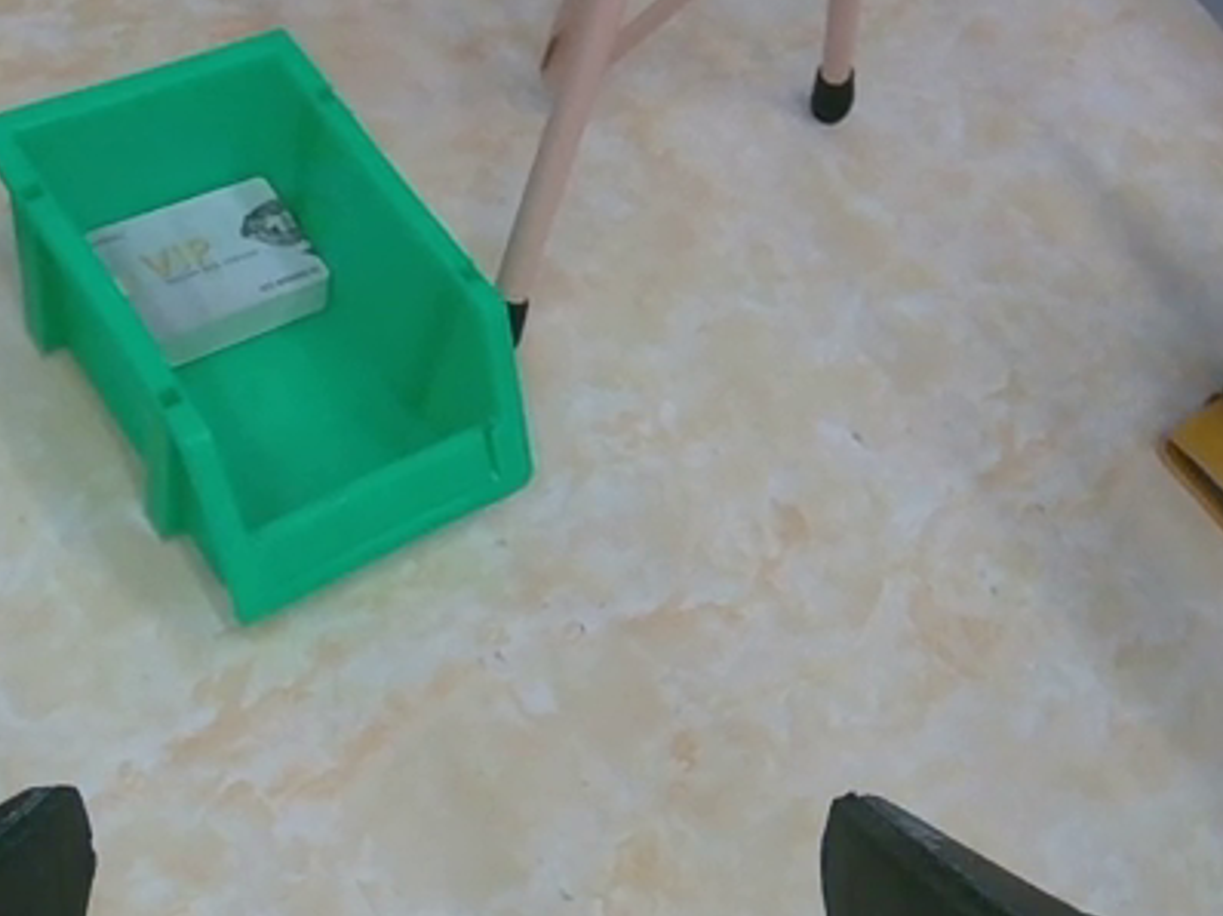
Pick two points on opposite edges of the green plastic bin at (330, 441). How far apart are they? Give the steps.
True size ≈ 18.4 cm
Opposite edges: (144, 75), (384, 556)
Size in the image = √((384 − 144)² + (556 − 75)²) = 538 px
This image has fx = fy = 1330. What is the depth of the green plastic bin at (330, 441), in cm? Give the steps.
Depth = focal length × true size ÷ size in the image = 1330 × 18.4 ÷ 538 = 45.5 cm
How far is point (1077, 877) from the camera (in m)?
0.481
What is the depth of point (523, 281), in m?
0.505
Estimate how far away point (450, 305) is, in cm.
45.1
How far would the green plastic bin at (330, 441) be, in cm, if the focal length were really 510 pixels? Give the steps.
Depth = focal length × true size ÷ size in the image = 510 × 18.4 ÷ 538 = 17.4 cm
